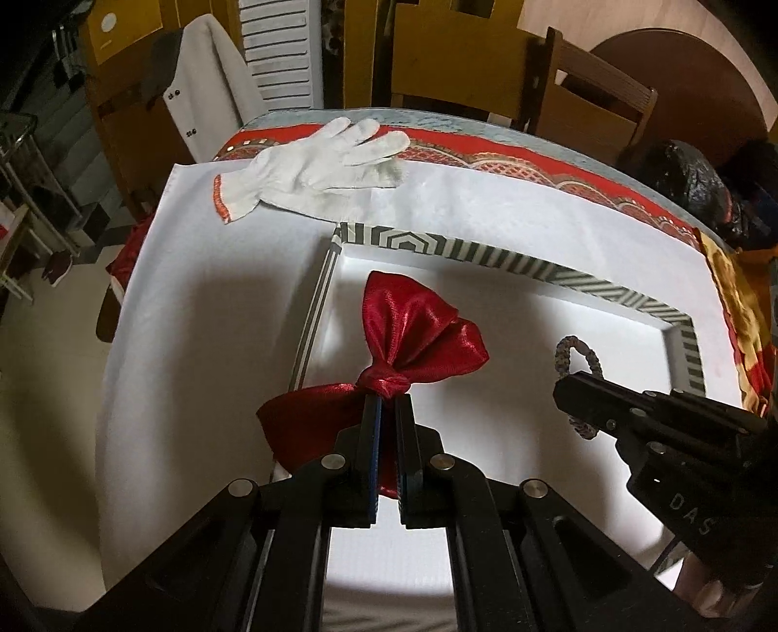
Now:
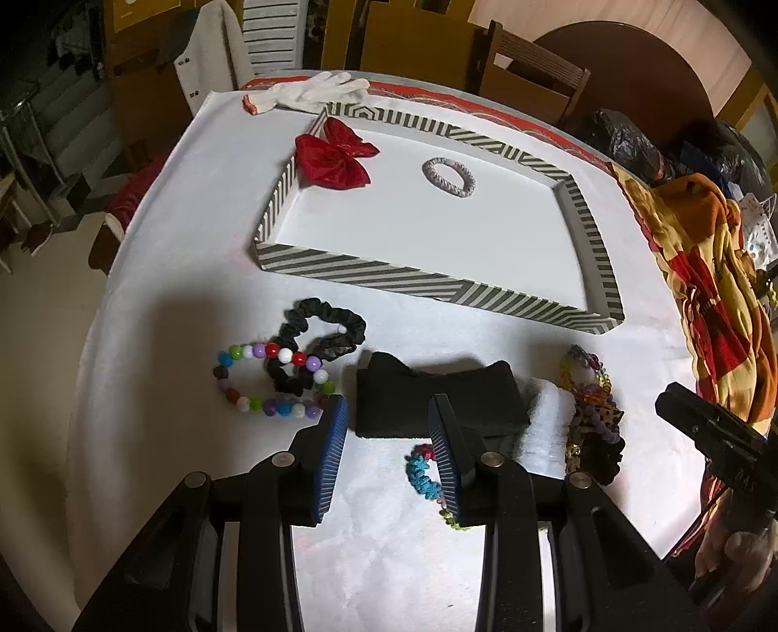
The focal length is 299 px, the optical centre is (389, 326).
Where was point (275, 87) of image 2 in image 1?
[263, 155]
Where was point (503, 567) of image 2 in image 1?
on the gripper
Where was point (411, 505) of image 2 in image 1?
out of view
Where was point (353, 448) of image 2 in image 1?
out of view
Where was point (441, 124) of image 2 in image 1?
[543, 264]
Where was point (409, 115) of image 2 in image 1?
[490, 250]
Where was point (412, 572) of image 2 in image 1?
out of view
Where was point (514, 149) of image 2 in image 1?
[636, 295]
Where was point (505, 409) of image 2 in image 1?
out of view
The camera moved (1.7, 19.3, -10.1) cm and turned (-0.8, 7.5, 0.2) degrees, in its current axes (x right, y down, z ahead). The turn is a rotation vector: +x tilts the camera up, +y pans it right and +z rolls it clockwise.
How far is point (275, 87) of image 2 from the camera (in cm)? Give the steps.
Same point in image 1: (263, 155)
Lens distortion: too large to triangulate
Depth by eye ≈ 31.5 cm
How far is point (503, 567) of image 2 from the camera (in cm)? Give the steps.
Same point in image 1: it moves with the camera, so can't triangulate
Depth by eye ≈ 4.1 cm
